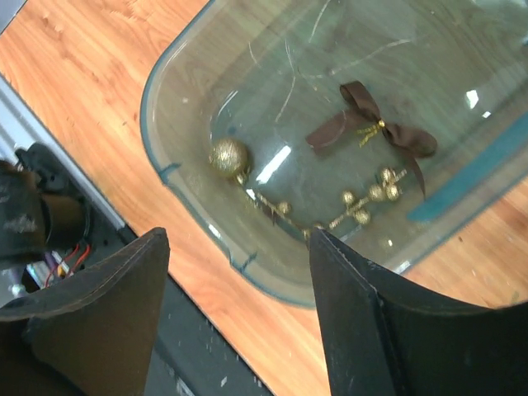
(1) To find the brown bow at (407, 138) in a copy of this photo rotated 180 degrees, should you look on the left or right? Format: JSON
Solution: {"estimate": "left"}
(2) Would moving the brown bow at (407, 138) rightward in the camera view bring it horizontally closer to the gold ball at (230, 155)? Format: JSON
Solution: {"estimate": "no"}
